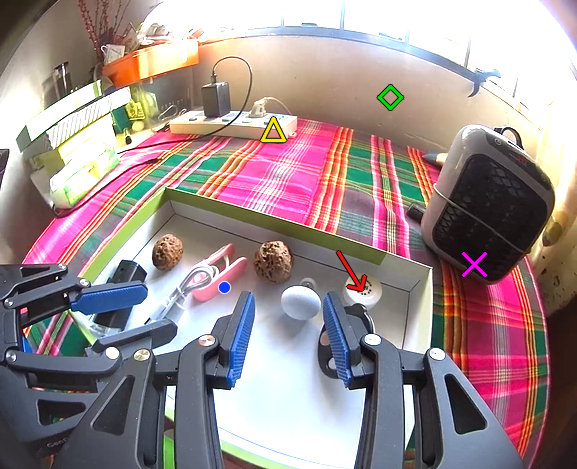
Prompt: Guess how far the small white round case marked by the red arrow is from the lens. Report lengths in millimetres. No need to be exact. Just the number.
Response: 141

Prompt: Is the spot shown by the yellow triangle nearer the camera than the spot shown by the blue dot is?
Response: No

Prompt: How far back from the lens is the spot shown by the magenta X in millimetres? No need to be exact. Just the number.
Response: 153

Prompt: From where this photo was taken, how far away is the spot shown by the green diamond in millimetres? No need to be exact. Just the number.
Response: 361

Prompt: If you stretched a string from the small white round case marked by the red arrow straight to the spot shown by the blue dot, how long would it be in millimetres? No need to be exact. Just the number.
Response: 99

